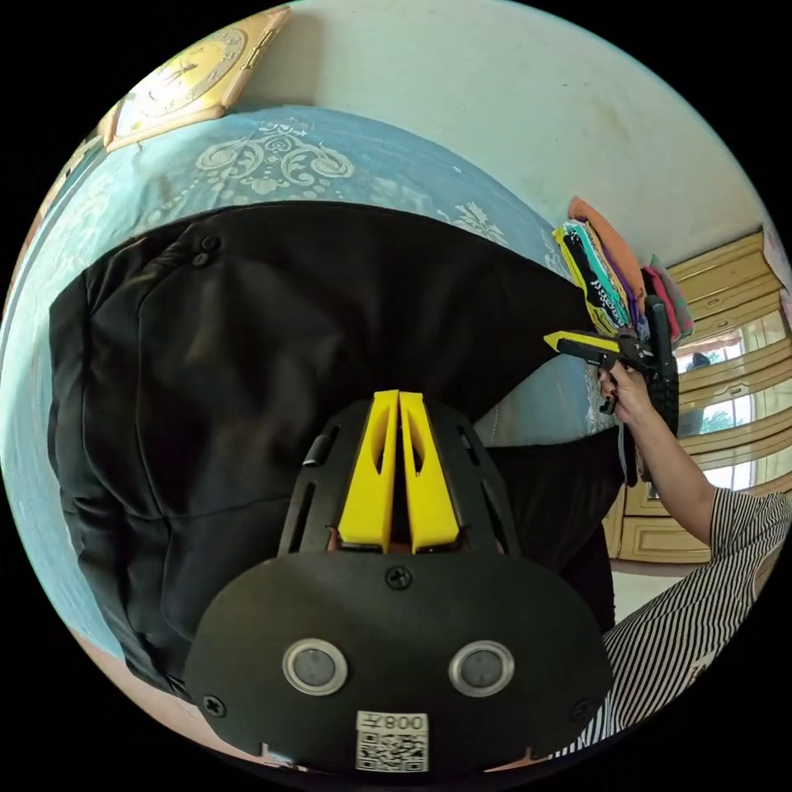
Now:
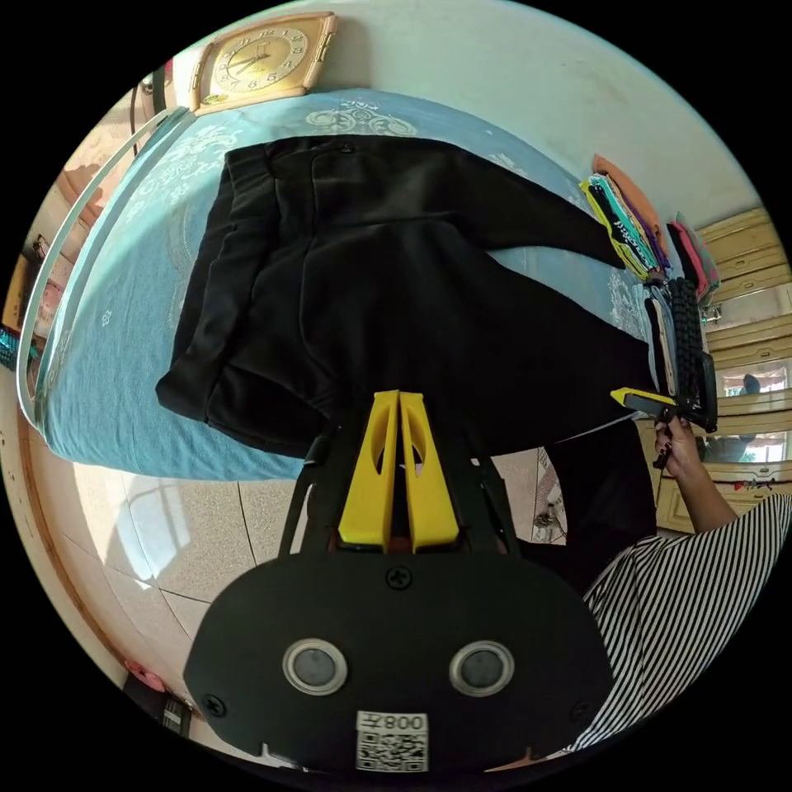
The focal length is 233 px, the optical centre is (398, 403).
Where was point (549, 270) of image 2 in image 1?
[528, 403]
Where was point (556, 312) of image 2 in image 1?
[530, 478]
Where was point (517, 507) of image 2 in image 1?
hidden
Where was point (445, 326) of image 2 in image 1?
hidden
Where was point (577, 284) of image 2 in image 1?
[557, 403]
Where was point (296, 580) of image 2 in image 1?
on the gripper
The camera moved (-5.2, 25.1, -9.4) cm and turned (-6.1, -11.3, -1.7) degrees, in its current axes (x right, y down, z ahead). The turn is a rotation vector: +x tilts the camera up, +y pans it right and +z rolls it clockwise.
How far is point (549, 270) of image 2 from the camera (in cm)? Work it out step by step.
Same point in image 1: (528, 403)
Lens distortion: too large to triangulate
Estimated depth ≈ 37.6 cm
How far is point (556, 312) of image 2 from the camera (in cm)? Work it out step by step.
Same point in image 1: (530, 478)
Lens distortion: too large to triangulate
Estimated depth ≈ 35.2 cm
